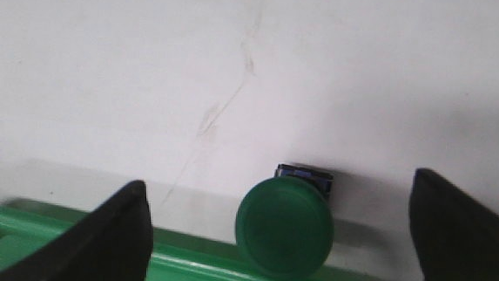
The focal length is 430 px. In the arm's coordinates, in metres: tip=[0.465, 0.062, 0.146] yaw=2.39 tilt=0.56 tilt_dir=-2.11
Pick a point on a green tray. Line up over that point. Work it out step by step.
Green tray: at (190, 279)
Going straight down, the gripper lands at: (303, 196)
Gap right in the image ~ -0.070 m
Gap up in the image ~ -0.048 m
Image right, in the arm's axes = (cos(yaw), sin(yaw)) = (cos(2.39), sin(2.39)) = (-0.731, 0.683)
Image up, in the arm's axes = (-sin(yaw), cos(yaw)) = (-0.683, -0.731)
Move = gap right * image right + gap up * image up = -0.070 * (-0.731, 0.683) + (-0.048) * (-0.683, -0.731) = (0.084, -0.013) m
New position = tip + move = (0.465, 0.062) + (0.084, -0.013) = (0.549, 0.049) m
Distance to move = sqrt(0.084**2 + (-0.013)**2) = 0.085 m
Lined up before moving (within 0.02 m)? 0.085 >= 0.02, so no
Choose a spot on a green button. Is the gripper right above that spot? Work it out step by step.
Green button: at (283, 217)
Going straight down, the gripper lands at: (303, 196)
Gap right in the image ~ -0.007 m
Gap up in the image ~ -0.008 m
Image right, in the arm's axes = (cos(yaw), sin(yaw)) = (cos(2.39), sin(2.39)) = (-0.731, 0.683)
Image up, in the arm's axes = (-sin(yaw), cos(yaw)) = (-0.683, -0.731)
Move = gap right * image right + gap up * image up = -0.007 * (-0.731, 0.683) + (-0.008) * (-0.683, -0.731) = (0.011, 0.001) m
New position = tip + move = (0.465, 0.062) + (0.011, 0.001) = (0.476, 0.063) m
Distance to move = sqrt(0.011**2 + 0.001**2) = 0.011 m
Lined up (within 0.02 m)? 0.011 < 0.02, so yes
